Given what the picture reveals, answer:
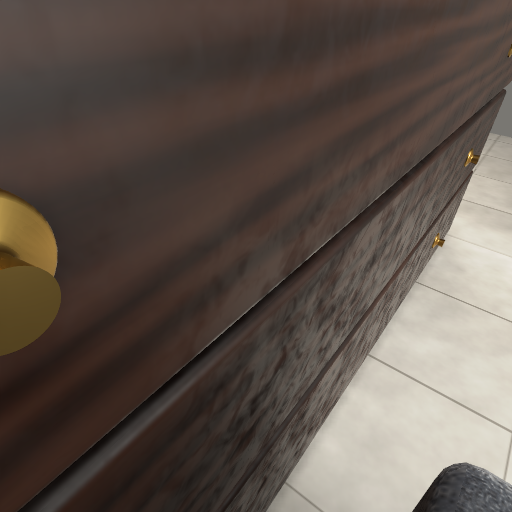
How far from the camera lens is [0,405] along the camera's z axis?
150 millimetres

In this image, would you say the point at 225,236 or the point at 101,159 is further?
the point at 225,236

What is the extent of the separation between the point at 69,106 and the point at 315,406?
0.686 meters

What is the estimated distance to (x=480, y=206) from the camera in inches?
78.03

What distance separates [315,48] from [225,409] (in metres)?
0.298

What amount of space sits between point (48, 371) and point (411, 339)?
3.883 feet

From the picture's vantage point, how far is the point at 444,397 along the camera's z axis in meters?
1.011

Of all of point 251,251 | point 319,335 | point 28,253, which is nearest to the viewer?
point 28,253

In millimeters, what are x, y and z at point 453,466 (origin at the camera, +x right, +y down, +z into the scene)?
(275, 293, 526)

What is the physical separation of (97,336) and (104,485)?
0.118 meters

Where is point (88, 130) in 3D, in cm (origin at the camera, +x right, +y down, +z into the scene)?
(-6.0, -4.5, 13.5)

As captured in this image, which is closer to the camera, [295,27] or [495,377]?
[295,27]

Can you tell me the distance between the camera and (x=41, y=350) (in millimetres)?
156

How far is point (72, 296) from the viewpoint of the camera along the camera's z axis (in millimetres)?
158

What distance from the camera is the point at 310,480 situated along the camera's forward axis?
0.818 metres

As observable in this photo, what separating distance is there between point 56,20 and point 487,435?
1.150 meters

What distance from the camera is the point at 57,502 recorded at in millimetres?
209

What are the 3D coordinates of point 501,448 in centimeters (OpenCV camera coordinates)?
(58.8, 46.1, 90.4)

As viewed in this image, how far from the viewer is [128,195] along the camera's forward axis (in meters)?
0.161

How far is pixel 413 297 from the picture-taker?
4.406 feet

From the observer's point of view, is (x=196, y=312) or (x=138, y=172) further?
(x=196, y=312)

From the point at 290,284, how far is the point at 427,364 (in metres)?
0.910

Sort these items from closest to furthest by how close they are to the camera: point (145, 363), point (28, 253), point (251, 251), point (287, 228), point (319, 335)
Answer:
point (28, 253)
point (145, 363)
point (251, 251)
point (287, 228)
point (319, 335)
